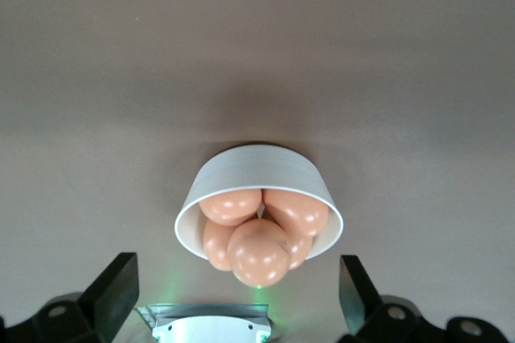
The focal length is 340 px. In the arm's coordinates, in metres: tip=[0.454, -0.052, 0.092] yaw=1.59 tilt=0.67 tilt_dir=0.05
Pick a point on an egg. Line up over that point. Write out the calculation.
Egg: pixel (259, 252)
Where the gripper would land: (242, 179)
Gap right in the picture: about 0.008 m
Gap up in the picture: about -0.039 m
Picture right, in the arm's axes = (cos(yaw), sin(yaw)) = (cos(1.59), sin(1.59)) = (-0.019, 1.000)
Picture up, in the arm's axes = (-sin(yaw), cos(yaw)) = (-1.000, -0.019)
Move = gap right * picture right + gap up * picture up = 0.008 * (-0.019, 1.000) + (-0.039) * (-1.000, -0.019) = (0.039, 0.009) m
Target = tip + move = (0.454, -0.052) + (0.039, 0.009) = (0.493, -0.043) m
Distance to move = sqrt(0.039^2 + 0.009^2) = 0.040 m
Already lined up (within 0.02 m)? 0.040 >= 0.02, so no
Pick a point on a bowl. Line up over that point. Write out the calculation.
Bowl: pixel (261, 167)
Where the gripper would land: (242, 179)
Gap right in the picture: about 0.012 m
Gap up in the picture: about -0.007 m (measured parallel to the ground, though from here the point appears above the landing spot)
Picture right, in the arm's axes = (cos(yaw), sin(yaw)) = (cos(1.59), sin(1.59)) = (-0.019, 1.000)
Picture up, in the arm's axes = (-sin(yaw), cos(yaw)) = (-1.000, -0.019)
Move = gap right * picture right + gap up * picture up = 0.012 * (-0.019, 1.000) + (-0.007) * (-1.000, -0.019) = (0.007, 0.012) m
Target = tip + move = (0.454, -0.052) + (0.007, 0.012) = (0.461, -0.040) m
Distance to move = sqrt(0.007^2 + 0.012^2) = 0.014 m
Already lined up (within 0.02 m)? 0.014 < 0.02, so yes
